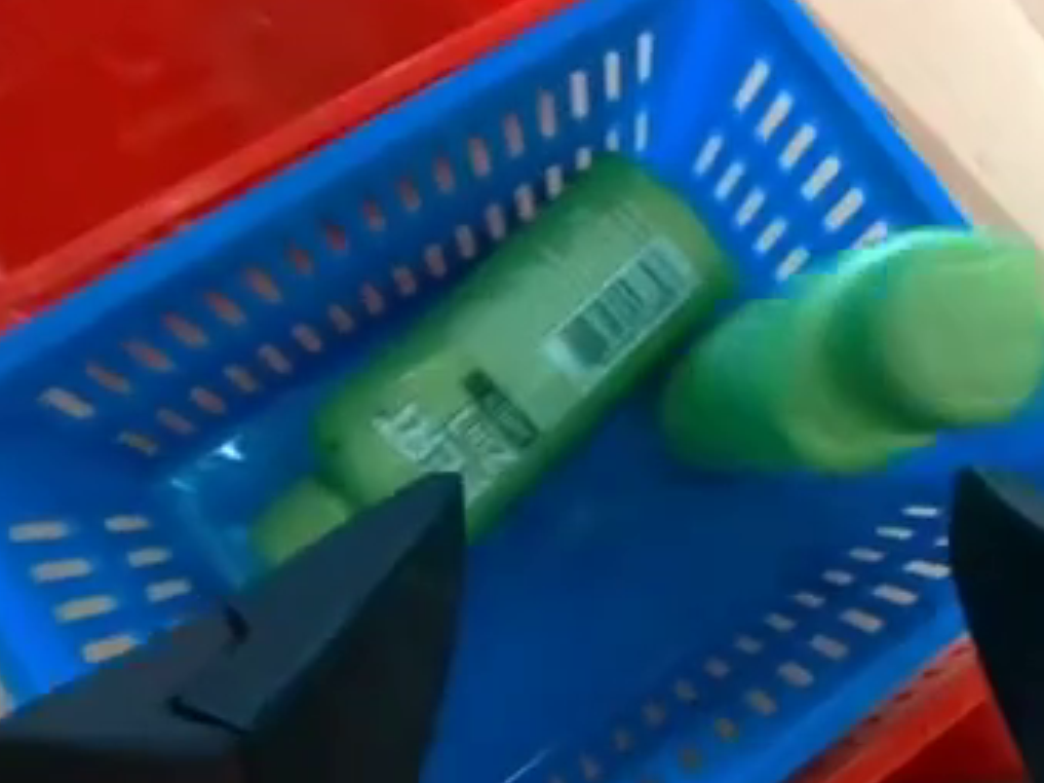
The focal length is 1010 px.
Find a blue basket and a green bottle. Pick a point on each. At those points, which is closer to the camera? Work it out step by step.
Blue basket: at (706, 611), depth ≈ 19.7 cm
Green bottle: at (494, 386), depth ≈ 17.5 cm
Comparison: 17.5 < 19.7
Closer: green bottle
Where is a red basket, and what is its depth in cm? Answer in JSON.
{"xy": [29, 16], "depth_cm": 21.0}
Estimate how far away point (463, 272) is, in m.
0.20
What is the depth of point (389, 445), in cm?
17.1
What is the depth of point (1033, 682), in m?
0.09
